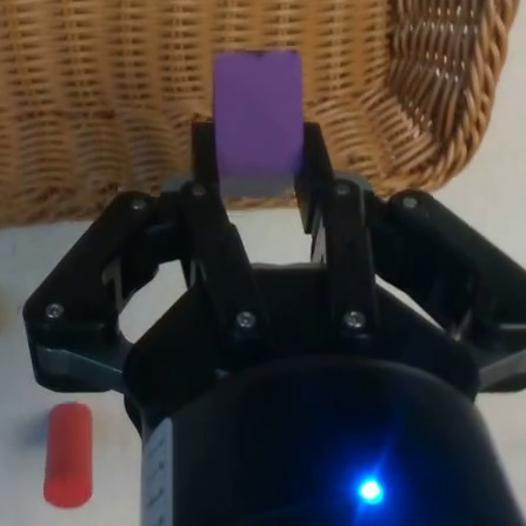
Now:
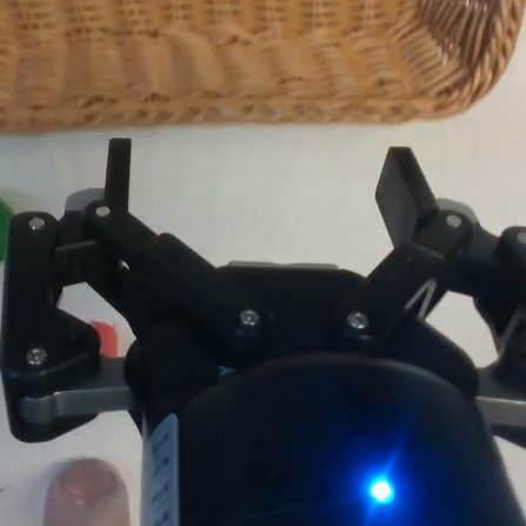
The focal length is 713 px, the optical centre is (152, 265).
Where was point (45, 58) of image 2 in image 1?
out of view
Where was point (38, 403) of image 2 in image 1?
moved
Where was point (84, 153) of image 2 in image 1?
[45, 233]
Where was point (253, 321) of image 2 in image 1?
moved
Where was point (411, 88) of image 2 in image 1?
[382, 165]
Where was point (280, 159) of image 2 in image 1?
[252, 228]
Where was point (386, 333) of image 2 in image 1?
on the gripper
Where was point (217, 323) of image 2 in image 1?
moved
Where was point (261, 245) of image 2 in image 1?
hidden
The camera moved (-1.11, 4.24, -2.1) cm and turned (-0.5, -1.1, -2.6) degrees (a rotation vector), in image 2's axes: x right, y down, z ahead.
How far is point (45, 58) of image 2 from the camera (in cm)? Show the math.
Match in image 1: out of view, so can't triangulate
Depth ≈ 37.2 cm
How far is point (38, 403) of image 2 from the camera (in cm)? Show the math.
Match in image 1: it moved, so can't triangulate
Depth ≈ 14.6 cm
